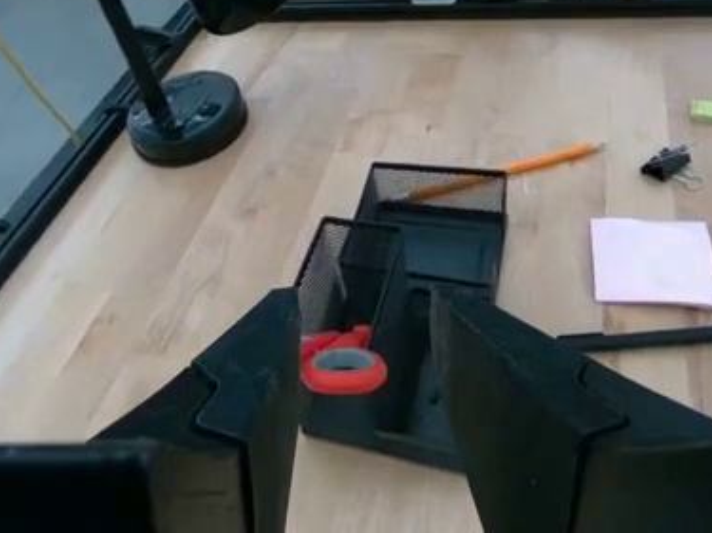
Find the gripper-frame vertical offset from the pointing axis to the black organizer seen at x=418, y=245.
14.3 cm down

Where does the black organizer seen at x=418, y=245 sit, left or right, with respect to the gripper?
right

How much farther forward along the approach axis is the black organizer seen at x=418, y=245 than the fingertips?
34.2 cm

